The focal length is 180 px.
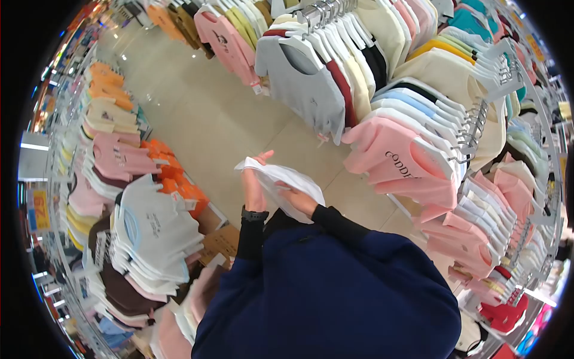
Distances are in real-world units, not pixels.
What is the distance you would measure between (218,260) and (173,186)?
2.061 ft

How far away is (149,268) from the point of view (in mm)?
438

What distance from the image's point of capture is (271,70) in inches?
24.67

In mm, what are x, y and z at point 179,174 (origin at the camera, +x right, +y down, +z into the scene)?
(-1092, -108, 1391)

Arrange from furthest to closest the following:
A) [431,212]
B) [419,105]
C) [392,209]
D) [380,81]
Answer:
1. [392,209]
2. [431,212]
3. [380,81]
4. [419,105]

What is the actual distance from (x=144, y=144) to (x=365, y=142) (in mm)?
1700

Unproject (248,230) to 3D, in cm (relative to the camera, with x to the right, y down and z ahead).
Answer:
(-12.2, 10.4, 40.6)

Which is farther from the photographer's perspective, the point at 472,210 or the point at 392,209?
the point at 392,209

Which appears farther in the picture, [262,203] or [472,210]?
[472,210]

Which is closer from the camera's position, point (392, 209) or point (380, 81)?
point (380, 81)

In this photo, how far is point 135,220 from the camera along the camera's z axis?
1.648ft

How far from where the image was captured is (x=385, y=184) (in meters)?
0.817

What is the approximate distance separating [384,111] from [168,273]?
3.097ft

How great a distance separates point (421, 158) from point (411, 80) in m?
0.254

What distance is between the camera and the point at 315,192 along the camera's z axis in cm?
53.4

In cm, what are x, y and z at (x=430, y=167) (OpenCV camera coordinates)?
(38.4, -5.4, 44.1)

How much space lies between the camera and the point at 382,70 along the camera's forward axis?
1.540 ft

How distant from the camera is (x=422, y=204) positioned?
0.650m

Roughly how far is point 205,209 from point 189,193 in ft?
0.827

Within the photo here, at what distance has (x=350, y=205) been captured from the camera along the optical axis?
1.595m

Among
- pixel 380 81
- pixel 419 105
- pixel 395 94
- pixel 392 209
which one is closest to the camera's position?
pixel 419 105

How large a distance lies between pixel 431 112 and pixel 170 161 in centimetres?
181.8

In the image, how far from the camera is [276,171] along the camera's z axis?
0.437 m
